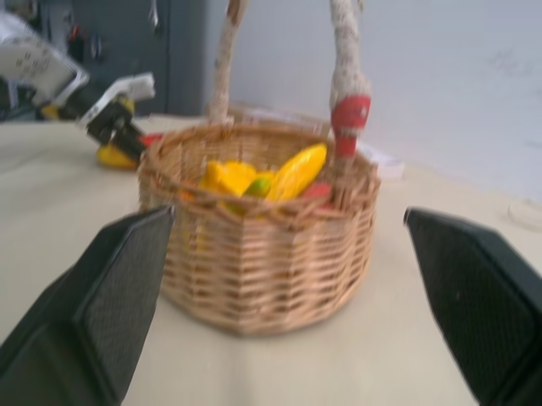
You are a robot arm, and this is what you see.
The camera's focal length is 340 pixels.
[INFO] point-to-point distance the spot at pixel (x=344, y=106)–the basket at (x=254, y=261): 11 cm
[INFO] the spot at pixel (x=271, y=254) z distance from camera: 20 cm
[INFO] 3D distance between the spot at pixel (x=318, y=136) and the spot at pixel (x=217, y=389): 25 cm
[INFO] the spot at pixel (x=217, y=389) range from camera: 19 cm
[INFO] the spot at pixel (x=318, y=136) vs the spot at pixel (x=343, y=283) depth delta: 11 cm
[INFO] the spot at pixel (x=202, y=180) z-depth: 34 cm
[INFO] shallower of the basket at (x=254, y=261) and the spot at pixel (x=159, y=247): the spot at pixel (x=159, y=247)
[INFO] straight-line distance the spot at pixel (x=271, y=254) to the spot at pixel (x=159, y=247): 12 cm
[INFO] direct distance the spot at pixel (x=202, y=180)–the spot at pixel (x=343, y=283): 18 cm
